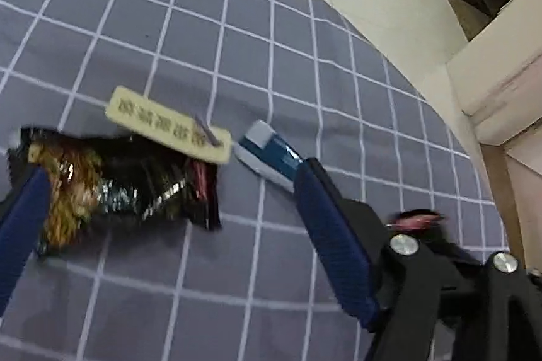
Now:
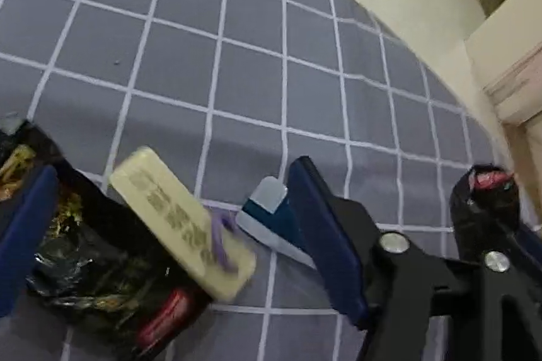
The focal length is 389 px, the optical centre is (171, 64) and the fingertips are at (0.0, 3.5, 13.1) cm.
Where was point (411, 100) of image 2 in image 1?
[373, 83]
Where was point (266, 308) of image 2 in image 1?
[258, 221]
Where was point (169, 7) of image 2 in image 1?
out of view
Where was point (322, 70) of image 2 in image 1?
[300, 54]
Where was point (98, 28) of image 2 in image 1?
[132, 10]
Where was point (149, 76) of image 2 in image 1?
[170, 46]
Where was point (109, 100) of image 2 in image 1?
[142, 61]
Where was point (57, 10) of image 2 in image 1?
out of view
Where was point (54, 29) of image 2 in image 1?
[99, 8]
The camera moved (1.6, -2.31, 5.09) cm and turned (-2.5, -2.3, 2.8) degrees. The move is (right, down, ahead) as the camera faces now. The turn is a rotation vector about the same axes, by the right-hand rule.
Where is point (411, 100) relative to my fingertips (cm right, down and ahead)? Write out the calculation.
Same point in image 1: (373, 83)
Lens distortion: too large to triangulate
Depth ≈ 17.9 cm
Right of the camera ≈ 12.8 cm
Down from the camera ≈ 1.9 cm
Offset = (right, down, depth) - fingertips = (12.8, 1.9, 17.9) - (0.0, 3.5, 13.1) = (12.8, -1.6, 4.8) cm
If I closed now, would that point be between the fingertips? no
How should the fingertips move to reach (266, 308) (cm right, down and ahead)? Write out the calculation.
Same point in image 1: (258, 221)
Lens distortion: too large to triangulate
Depth ≈ 11.3 cm
Right of the camera ≈ 3.3 cm
Down from the camera ≈ 8.5 cm
Offset = (right, down, depth) - fingertips = (3.3, 8.5, 11.3) - (0.0, 3.5, 13.1) = (3.3, 5.0, -1.8) cm
If I closed now, would that point be between the fingertips? no
